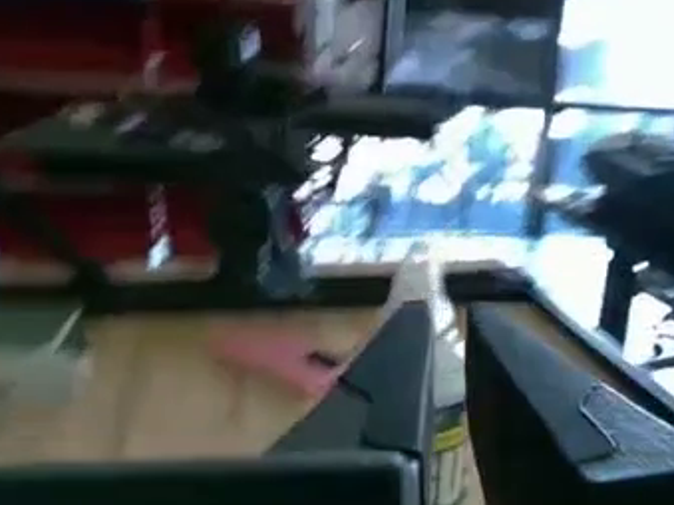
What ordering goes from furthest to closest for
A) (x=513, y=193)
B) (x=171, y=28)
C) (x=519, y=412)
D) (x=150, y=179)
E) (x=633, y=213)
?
(x=513, y=193) > (x=171, y=28) > (x=633, y=213) > (x=150, y=179) > (x=519, y=412)

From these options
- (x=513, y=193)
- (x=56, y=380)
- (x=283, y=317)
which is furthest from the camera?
(x=513, y=193)

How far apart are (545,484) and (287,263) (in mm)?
746

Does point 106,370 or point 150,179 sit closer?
point 106,370

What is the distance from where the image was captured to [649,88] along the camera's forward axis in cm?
364.5

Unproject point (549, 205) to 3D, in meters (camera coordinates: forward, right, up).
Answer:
(1.569, 0.534, 0.117)

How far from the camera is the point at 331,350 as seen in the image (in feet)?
2.210

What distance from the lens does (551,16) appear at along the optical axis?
3.510m

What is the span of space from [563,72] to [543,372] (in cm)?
390.8

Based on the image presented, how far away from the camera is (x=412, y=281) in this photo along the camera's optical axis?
11.66 inches

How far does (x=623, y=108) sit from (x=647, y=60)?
31.3 cm

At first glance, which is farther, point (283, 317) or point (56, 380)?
point (283, 317)

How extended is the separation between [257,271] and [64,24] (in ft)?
5.906

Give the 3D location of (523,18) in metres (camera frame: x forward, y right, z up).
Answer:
(3.502, 1.058, 1.322)

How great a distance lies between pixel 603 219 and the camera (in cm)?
137.1

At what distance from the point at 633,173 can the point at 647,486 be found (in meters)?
1.418

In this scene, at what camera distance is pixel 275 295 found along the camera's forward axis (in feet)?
2.568

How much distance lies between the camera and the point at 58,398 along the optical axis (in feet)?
1.913

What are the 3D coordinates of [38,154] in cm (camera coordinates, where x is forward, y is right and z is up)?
(109.3, -48.3, 16.2)

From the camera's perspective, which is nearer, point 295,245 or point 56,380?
point 56,380

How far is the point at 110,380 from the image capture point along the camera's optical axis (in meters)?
0.617

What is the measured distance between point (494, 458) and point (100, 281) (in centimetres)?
74.6

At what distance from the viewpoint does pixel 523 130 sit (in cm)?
356.0
